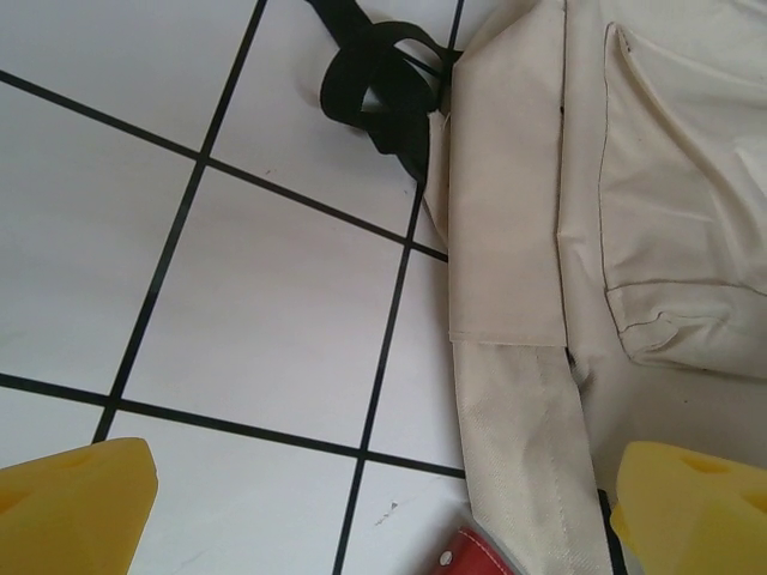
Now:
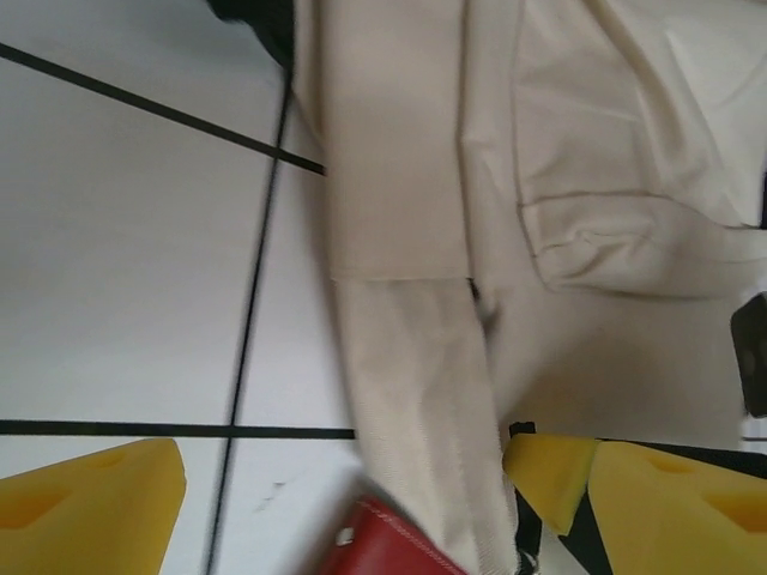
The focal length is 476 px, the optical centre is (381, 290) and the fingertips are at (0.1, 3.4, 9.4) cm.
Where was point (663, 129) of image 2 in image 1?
[739, 228]
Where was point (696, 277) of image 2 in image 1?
out of view
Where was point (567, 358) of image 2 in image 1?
[655, 426]
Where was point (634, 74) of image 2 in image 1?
[709, 183]
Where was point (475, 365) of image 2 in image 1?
[573, 421]
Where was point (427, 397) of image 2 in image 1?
[529, 445]
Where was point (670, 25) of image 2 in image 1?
[739, 143]
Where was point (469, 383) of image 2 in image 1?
[567, 437]
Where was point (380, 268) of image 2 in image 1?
[489, 334]
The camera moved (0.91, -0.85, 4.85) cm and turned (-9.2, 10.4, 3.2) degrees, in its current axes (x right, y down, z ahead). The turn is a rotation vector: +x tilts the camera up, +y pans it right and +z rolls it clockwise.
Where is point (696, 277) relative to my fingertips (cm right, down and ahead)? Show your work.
Same point in image 1: out of view, so can't triangulate
Depth by eye ≈ 24.7 cm
Right of the camera ≈ 16.6 cm
Down from the camera ≈ -0.7 cm
Offset = (right, down, depth) - fingertips = (16.6, -0.7, 24.7) - (0.1, 3.4, 9.4) = (16.5, -4.1, 15.3) cm
Between the fingers? no
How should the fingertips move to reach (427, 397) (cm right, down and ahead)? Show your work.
Same point in image 1: (529, 445)
Lens distortion: small
Without the rotation = (529, 445) rotated by (9.2, -10.4, -3.2) degrees = (440, 354)
Disparity in y = 354 - 397 = -43 px
Pixels from centre = 354 - 290 = 64 px
Depth = (focal length * move down - pixels from centre * move ahead) / disparity = (476 * (-0.85) - 64 * 4.85) / (-43) = (-404.6 - 310.4) / (-43) = -715 / (-43) = 16.6 cm
Right of the camera = (x - centre x) * depth / focal length = (427 - 381) * 16.6 / 476 = 1.6 cm
Down from the camera = (y - centre y) * depth / focal length = (397 - 290) * 16.6 / 476 = 3.7 cm
Offset = (right, down, depth) - fingertips = (1.6, 3.7, 16.6) - (0.1, 3.4, 9.4) = (1.5, 0.3, 7.2) cm
Between the fingers? no
